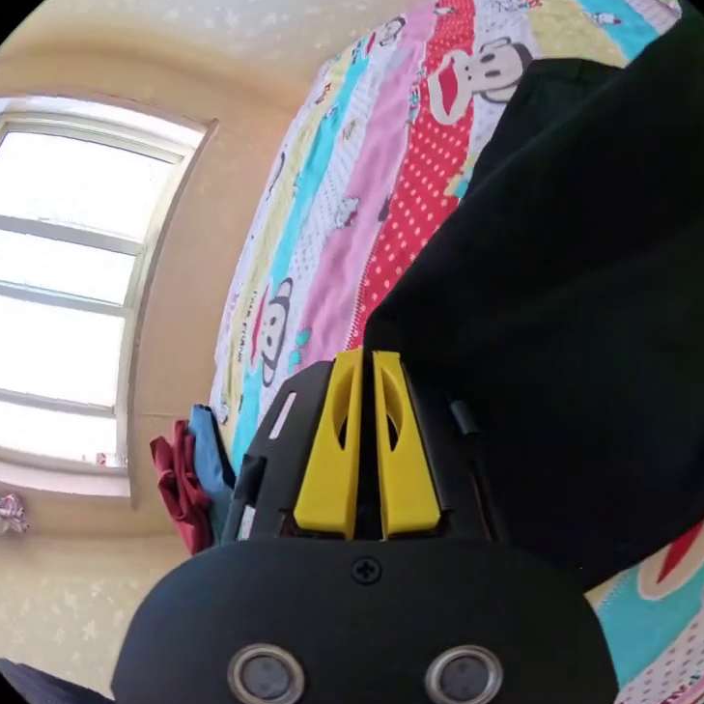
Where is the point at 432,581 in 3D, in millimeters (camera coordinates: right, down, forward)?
(15, 44, 39)

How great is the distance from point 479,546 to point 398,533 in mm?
20

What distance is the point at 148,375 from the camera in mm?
1106

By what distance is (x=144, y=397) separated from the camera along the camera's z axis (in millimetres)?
1104

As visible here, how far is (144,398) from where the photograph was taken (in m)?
1.103

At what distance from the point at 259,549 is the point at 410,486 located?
4.0 centimetres

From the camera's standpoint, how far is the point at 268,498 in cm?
6.2

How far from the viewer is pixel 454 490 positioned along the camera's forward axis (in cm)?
6.2

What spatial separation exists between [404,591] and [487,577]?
0.057 ft

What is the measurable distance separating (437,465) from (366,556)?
0.108 feet

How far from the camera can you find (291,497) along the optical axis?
62 millimetres

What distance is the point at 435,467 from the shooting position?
0.068m

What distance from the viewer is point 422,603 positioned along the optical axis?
0.036 metres

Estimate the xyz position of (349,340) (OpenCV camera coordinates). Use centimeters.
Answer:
(-0.4, -1.5, 35.4)

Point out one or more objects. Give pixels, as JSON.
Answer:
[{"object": "window", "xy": [47, 275]}, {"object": "pants", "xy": [598, 275]}, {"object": "cartoon-print sheet", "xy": [385, 179]}]
